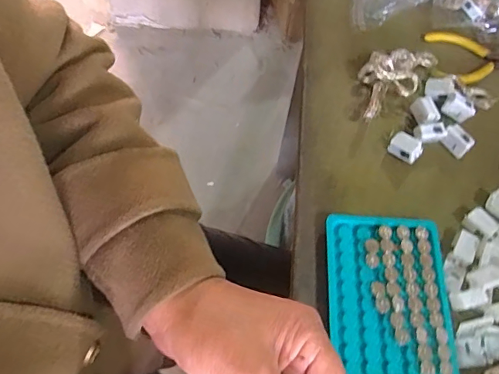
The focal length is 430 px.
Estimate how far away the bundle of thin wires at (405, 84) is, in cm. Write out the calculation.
Endpoints: (366, 103), (437, 61)
Physical size ≈ 8.0 cm
Apparent size = sqrt((437 - 366)^2 + (103 - 61)^2) = 82 px
Depth = focal length * physical size / apparent size = 430 * 8.0 / 82 = 42.0 cm
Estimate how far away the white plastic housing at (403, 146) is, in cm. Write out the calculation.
Endpoints: (390, 139), (420, 155)
Physical size ≈ 3.2 cm
Apparent size = sqrt((420 - 390)^2 + (155 - 139)^2) = 34 px
Depth = focal length * physical size / apparent size = 430 * 3.2 / 34 = 40.5 cm
